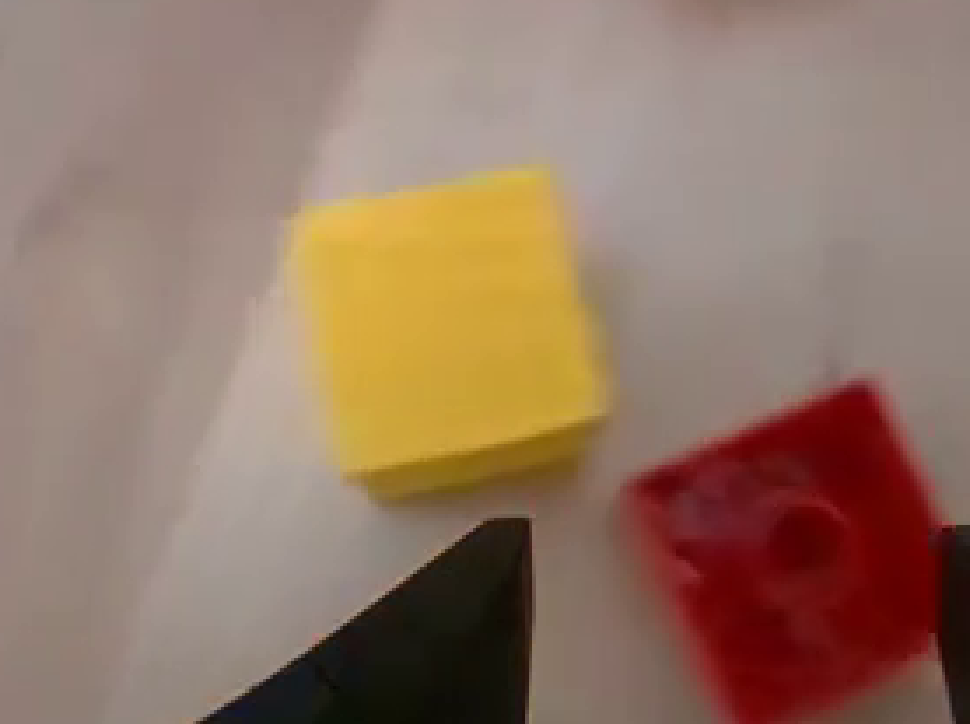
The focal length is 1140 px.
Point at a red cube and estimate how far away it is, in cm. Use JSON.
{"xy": [793, 554], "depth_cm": 12.9}
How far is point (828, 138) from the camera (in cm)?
16.0
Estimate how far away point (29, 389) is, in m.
0.144
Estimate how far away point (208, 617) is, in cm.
14.1
